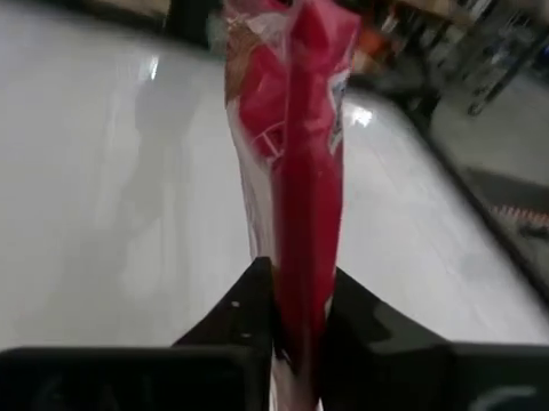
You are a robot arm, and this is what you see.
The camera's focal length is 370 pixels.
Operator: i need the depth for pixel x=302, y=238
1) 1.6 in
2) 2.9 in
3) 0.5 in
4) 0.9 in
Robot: 2
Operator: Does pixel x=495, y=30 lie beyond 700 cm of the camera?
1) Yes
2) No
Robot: 2
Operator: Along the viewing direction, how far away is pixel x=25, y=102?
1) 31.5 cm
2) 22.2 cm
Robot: 1
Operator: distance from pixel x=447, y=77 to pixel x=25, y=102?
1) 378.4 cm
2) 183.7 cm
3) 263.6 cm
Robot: 1
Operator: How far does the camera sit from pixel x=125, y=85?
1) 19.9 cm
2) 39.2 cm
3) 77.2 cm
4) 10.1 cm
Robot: 2
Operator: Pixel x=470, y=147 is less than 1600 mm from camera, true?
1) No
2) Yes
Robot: 1
